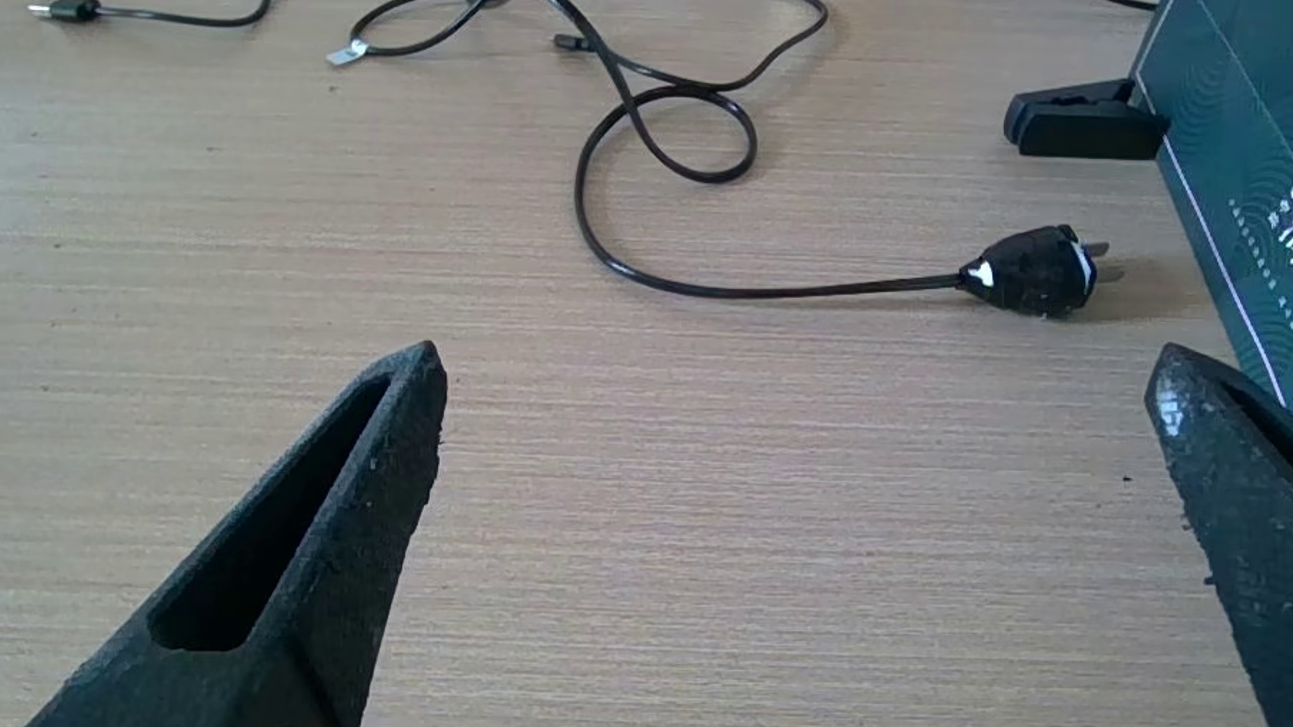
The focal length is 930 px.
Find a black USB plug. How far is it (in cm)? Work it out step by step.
Pixel: (1037, 274)
Endpoints: (1017, 234), (1056, 315)
Span in pixels = sqrt((1056 - 1017)^2 + (315 - 234)^2) = 90 px
True span: about 3.4 cm
Distance from the camera = focal length * true span / span in pixels = 930 * 3.4 / 90 = 35.1 cm
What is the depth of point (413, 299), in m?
0.35
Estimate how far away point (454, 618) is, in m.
0.27
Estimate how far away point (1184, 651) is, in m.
0.27
